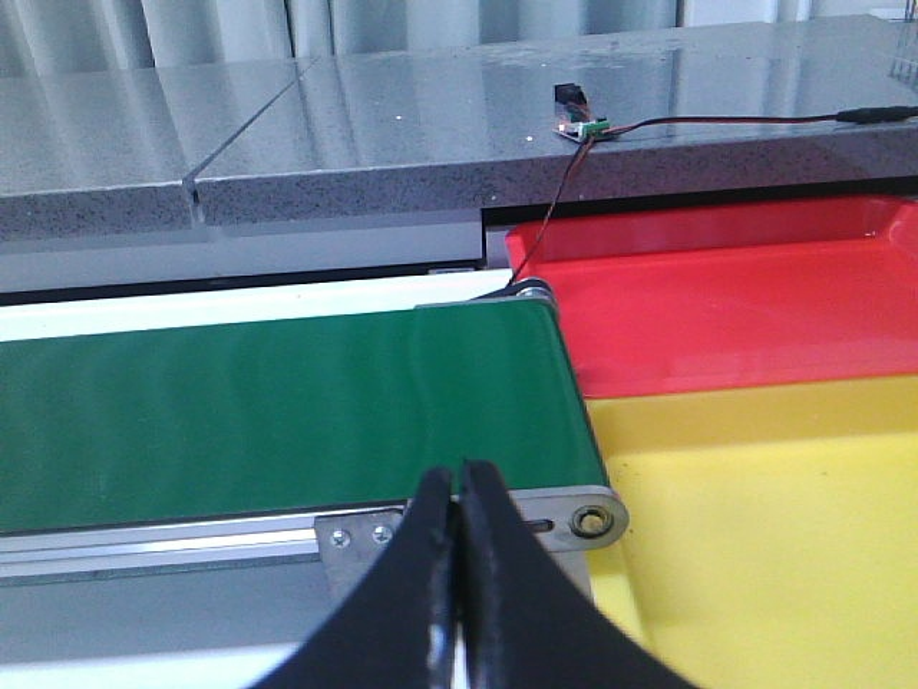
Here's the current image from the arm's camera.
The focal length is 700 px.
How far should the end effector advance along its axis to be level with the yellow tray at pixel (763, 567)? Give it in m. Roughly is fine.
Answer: 0.15 m.
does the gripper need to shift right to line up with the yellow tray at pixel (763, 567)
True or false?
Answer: True.
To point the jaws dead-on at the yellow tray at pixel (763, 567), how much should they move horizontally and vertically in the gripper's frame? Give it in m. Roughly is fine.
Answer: Right: 0.13 m / down: 0.13 m.
